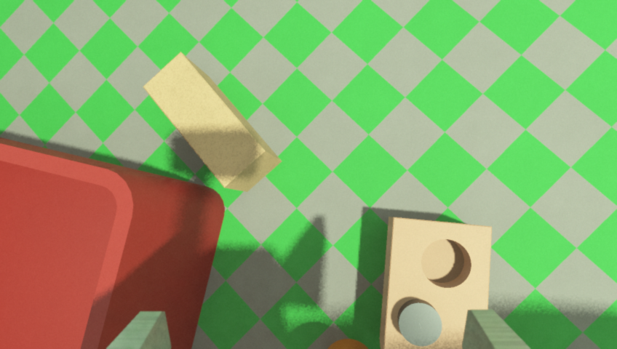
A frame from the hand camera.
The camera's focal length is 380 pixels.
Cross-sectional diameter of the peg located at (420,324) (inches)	0.9
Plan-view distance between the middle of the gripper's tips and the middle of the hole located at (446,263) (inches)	2.3
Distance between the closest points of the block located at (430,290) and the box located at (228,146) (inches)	3.6
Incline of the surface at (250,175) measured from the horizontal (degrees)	90
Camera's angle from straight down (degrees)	11
